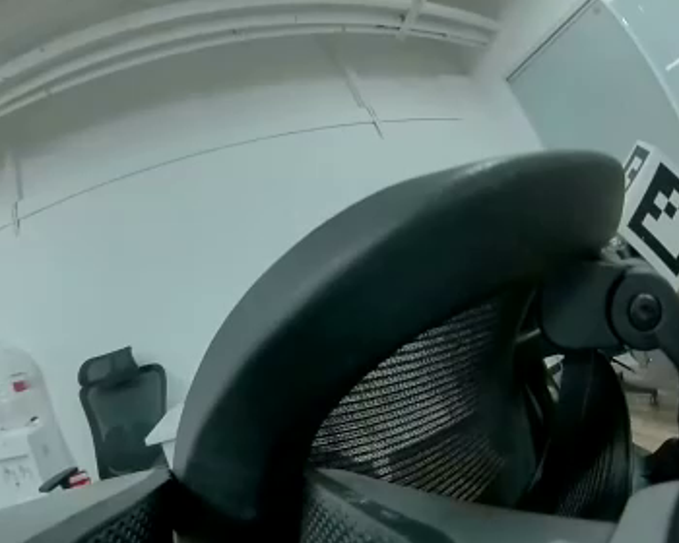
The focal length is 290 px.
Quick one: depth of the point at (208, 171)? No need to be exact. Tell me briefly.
From the viewpoint of this photo, the point at (208, 171) is 94 inches away.
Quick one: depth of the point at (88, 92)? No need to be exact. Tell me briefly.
From the viewpoint of this photo, the point at (88, 92) is 89 inches away.
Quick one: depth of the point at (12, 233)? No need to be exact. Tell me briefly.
From the viewpoint of this photo, the point at (12, 233) is 64 inches away.
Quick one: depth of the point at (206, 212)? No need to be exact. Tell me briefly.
From the viewpoint of this photo, the point at (206, 212) is 90 inches away.
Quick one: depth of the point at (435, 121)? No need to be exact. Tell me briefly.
From the viewpoint of this photo, the point at (435, 121) is 138 inches away.
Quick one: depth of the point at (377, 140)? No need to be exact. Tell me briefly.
From the viewpoint of this photo, the point at (377, 140) is 122 inches away.
